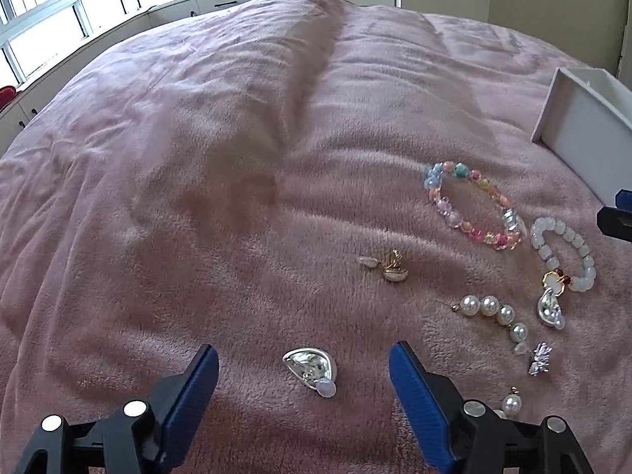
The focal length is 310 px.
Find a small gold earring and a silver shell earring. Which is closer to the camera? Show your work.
Small gold earring: at (391, 265), depth ≈ 16.6 cm
Silver shell earring: at (311, 368), depth ≈ 13.8 cm
Comparison: 13.8 < 16.6
Closer to the camera: silver shell earring
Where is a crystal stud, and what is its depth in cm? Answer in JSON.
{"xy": [540, 359], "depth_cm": 13.6}
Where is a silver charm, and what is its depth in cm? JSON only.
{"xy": [548, 310], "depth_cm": 15.0}
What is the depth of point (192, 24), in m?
0.550
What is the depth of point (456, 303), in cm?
15.6
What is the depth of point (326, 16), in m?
0.412
